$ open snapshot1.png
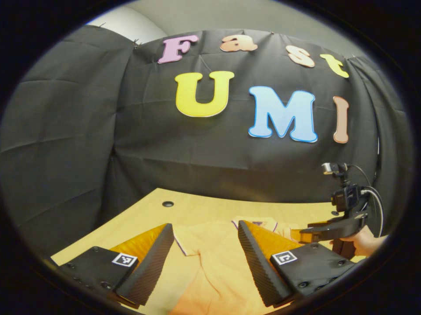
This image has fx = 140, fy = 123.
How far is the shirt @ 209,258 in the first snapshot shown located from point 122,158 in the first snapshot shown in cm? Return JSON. {"estimate_cm": 89.6}
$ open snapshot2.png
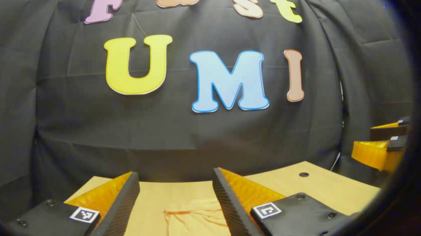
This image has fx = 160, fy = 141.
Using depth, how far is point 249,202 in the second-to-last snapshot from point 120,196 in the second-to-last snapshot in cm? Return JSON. {"estimate_cm": 96.4}
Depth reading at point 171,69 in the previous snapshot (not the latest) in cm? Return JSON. {"estimate_cm": 75.8}
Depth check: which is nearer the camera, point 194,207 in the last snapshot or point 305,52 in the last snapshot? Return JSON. {"estimate": "point 194,207 in the last snapshot"}
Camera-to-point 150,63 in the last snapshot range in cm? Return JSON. {"estimate_cm": 67.6}
